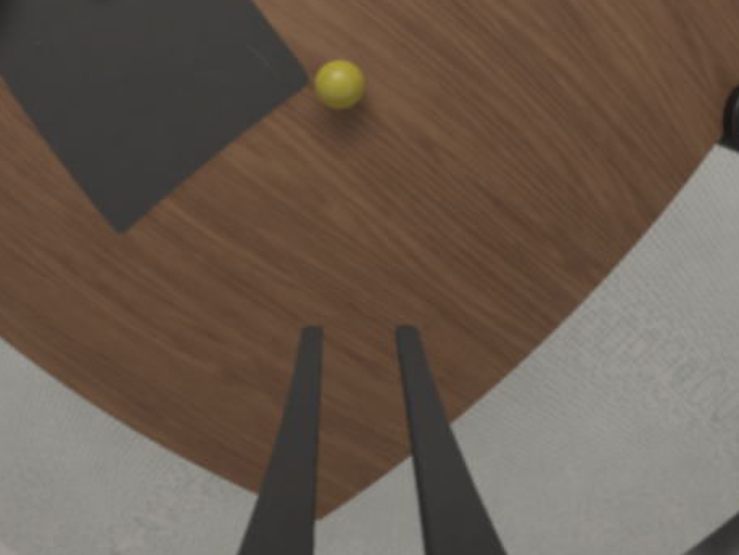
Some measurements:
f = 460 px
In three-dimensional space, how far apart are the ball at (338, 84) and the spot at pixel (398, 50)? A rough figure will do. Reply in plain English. It's about 7 centimeters.
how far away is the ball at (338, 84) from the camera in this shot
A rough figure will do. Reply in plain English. 35 centimeters from the camera.
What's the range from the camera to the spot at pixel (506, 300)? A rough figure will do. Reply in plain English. Its depth is about 51 centimeters.
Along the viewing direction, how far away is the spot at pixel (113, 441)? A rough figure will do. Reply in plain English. It's 177 centimeters away.
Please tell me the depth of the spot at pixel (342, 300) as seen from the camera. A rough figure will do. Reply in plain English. It's 50 centimeters away.
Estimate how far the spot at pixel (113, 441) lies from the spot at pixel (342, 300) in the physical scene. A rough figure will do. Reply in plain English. My estimate is 186 centimeters.
